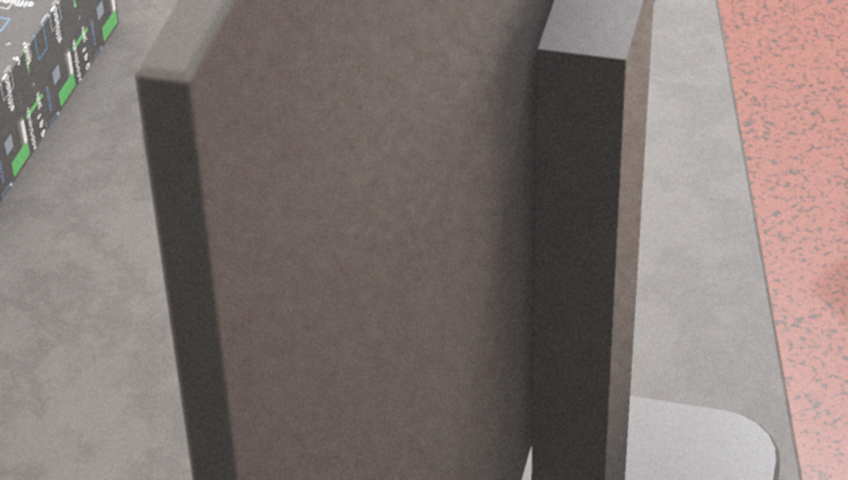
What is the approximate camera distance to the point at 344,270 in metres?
0.395

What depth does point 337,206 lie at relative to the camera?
38.3 cm

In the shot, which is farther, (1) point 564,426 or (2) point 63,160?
(2) point 63,160

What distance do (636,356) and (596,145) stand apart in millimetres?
300

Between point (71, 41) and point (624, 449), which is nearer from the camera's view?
point (624, 449)

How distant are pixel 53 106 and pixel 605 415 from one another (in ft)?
1.434

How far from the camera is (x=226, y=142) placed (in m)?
0.309

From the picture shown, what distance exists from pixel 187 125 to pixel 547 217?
33.6cm

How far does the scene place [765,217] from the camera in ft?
6.943

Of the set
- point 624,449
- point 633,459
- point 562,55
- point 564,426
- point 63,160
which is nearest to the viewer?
point 562,55

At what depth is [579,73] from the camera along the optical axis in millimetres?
584

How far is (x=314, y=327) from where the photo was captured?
0.378 m

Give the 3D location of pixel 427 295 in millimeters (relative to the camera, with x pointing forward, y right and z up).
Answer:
(481, 1, -13)

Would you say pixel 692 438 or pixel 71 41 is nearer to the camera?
pixel 692 438

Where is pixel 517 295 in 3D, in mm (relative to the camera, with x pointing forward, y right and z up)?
(620, 28, -17)

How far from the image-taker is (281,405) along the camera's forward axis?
36.3 centimetres

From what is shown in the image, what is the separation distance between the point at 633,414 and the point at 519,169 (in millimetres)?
280

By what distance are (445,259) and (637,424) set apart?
0.363m

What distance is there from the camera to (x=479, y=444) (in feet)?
1.930

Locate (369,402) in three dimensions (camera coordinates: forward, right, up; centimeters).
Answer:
(43.4, -1.1, -3.4)

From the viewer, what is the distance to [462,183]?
19.86 inches

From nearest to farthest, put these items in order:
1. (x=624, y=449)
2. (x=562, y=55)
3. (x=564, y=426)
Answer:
1. (x=562, y=55)
2. (x=564, y=426)
3. (x=624, y=449)

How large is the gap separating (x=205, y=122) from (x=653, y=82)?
0.751 metres
